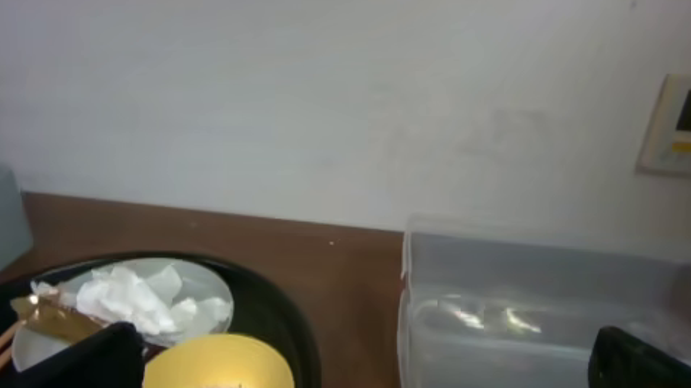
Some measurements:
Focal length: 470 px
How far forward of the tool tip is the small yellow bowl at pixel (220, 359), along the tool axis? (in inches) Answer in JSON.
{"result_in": 8.5}
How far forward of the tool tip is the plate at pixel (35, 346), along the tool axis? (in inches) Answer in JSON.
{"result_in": 9.5}
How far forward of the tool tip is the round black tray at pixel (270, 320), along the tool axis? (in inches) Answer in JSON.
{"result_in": 12.0}
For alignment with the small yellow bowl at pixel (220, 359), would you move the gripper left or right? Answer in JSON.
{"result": "left"}
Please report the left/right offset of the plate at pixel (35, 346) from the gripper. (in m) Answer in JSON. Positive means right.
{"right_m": -0.294}
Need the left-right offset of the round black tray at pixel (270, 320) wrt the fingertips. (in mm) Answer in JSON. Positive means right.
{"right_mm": -98}
